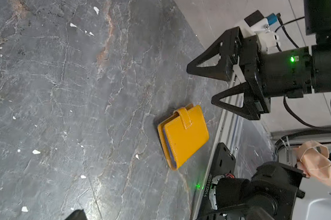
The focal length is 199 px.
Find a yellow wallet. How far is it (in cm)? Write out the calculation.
Position in the image: (183, 136)
Edges: (176, 110), (190, 156)
Size in pixels = √((190 − 176)² + (156 − 110)²) = 48 px
True size ≈ 7.9 cm
Depth = focal length × true size ÷ size in pixels = 199 × 7.9 ÷ 48 = 32.8 cm
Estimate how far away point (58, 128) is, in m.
0.224
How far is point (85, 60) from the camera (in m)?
0.261
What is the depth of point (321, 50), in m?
0.230
